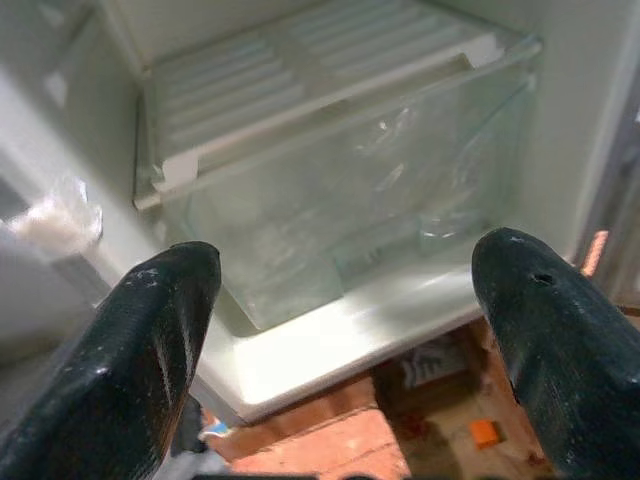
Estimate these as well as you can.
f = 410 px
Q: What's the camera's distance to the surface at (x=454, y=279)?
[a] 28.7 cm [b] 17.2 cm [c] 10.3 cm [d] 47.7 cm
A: d
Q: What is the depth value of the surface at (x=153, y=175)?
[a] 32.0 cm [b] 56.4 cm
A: a
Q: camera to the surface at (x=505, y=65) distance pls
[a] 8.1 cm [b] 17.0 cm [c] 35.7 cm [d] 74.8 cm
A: c
